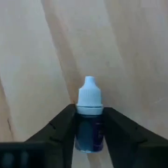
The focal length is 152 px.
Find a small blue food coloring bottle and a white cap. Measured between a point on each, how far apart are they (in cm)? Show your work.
Small blue food coloring bottle: pixel (88, 122), depth ≈ 9.5 cm
White cap: pixel (89, 95), depth ≈ 9.8 cm
Offset in the image plane ≈ 1.7 cm
Depth offset = 9.8 - 9.5 = 0.3 cm
Total distance = sqrt(offset in the image plane^2 + depth offset^2) = sqrt(1.7^2 + 0.3^2) = 1.7 cm
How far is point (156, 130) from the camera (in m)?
0.13
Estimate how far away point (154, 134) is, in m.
0.07
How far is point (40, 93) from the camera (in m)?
0.12
